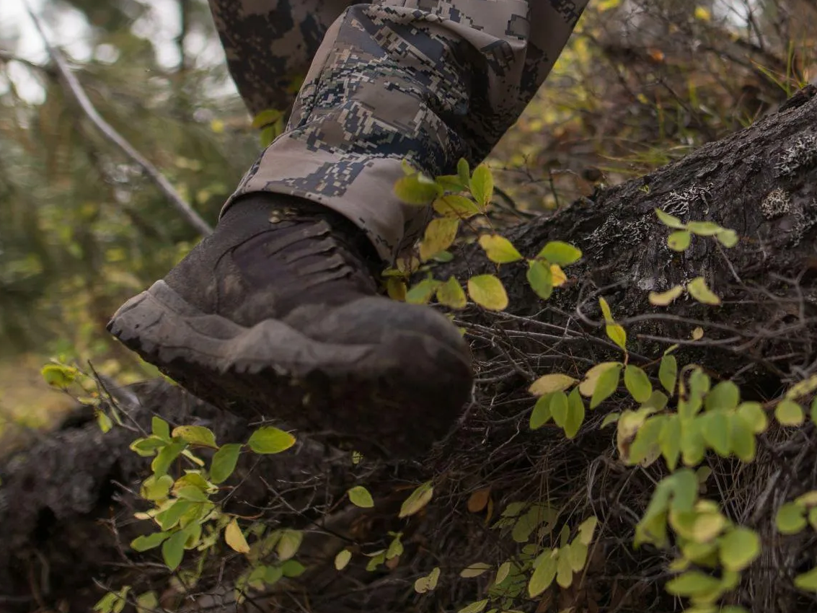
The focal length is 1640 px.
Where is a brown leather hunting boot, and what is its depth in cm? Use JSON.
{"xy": [302, 332], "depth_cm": 116.4}
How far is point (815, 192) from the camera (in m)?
1.28
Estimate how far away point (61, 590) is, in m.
1.82
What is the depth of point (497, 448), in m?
1.40
